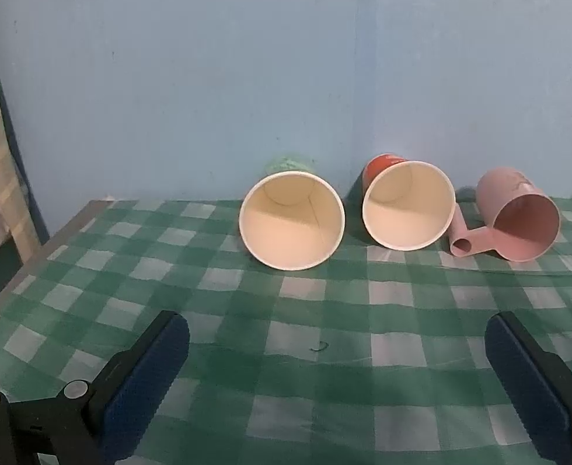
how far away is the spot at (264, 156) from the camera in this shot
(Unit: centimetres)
41.2
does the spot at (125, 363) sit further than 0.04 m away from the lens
yes
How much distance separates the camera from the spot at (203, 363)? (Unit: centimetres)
22.0
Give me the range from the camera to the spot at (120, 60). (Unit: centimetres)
36.4
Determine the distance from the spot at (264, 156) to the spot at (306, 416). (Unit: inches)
11.9
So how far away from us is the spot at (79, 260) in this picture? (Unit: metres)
0.323
